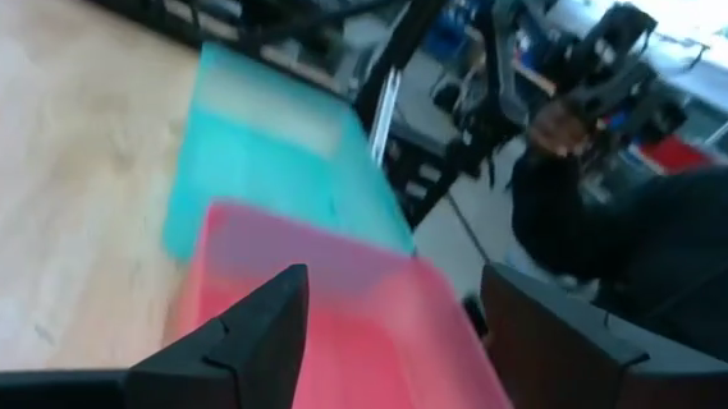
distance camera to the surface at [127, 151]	33.5 cm.
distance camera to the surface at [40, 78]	34.5 cm.
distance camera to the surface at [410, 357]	32.1 cm.
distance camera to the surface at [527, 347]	8.4 cm.
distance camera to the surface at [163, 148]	36.4 cm.
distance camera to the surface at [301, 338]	9.4 cm.
